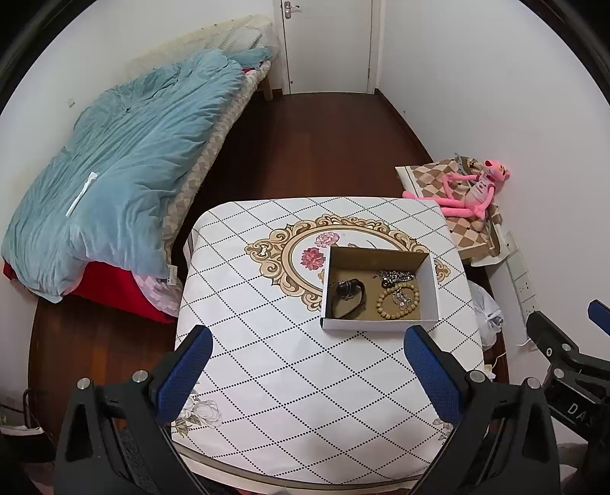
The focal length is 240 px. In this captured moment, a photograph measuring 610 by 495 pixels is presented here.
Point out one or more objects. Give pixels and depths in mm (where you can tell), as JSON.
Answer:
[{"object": "white diamond-pattern cloth", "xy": [275, 366], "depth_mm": 346}, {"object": "blue duvet", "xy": [114, 171], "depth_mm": 392}, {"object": "open cardboard box", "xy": [430, 282], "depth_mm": 345}, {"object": "silver chain", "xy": [395, 276]}, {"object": "black band", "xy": [349, 299]}, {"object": "wooden bead bracelet", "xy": [397, 303]}]

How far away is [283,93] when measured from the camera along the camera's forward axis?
6.358 feet

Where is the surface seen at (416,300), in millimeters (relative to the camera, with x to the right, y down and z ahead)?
(196, 75, 381)

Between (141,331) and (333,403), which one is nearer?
(333,403)

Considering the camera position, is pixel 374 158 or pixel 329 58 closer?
pixel 374 158

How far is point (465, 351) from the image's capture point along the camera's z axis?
0.328 m

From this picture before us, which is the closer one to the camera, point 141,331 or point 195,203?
point 141,331

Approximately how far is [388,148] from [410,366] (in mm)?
1430

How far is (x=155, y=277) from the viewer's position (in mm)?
468

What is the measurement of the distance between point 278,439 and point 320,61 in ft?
8.275

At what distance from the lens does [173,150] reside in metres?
0.522

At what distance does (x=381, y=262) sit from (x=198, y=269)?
1.163 feet

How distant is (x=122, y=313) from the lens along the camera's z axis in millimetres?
842

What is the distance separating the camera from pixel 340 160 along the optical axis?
4.237 ft

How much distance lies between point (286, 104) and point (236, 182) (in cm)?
115.6

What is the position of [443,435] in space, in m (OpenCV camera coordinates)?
(0.230, 0.296, 0.257)

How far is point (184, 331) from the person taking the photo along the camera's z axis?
1.236ft

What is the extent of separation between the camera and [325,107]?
5.637 ft
